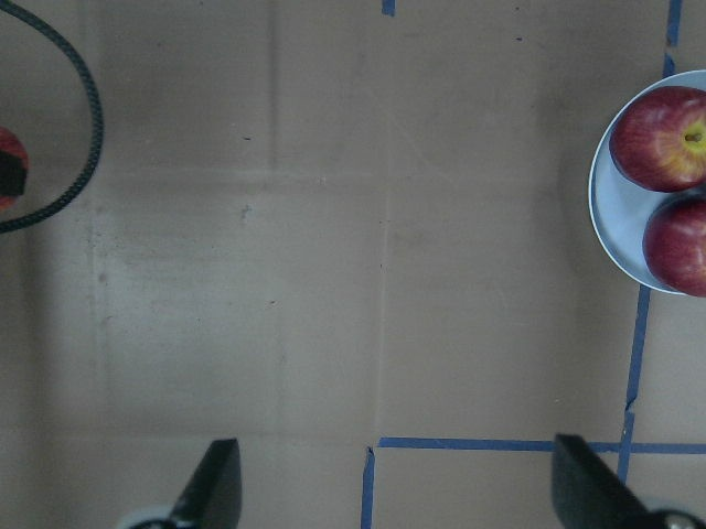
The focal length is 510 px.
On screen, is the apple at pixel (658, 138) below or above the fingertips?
In the shot, the apple at pixel (658, 138) is above the fingertips.
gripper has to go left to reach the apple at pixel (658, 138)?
Nope.
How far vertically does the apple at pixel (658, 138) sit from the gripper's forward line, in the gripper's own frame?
Just 126 mm up.
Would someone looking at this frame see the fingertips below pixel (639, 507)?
Nope.
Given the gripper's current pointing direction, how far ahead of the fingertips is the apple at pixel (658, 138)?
214 mm forward.
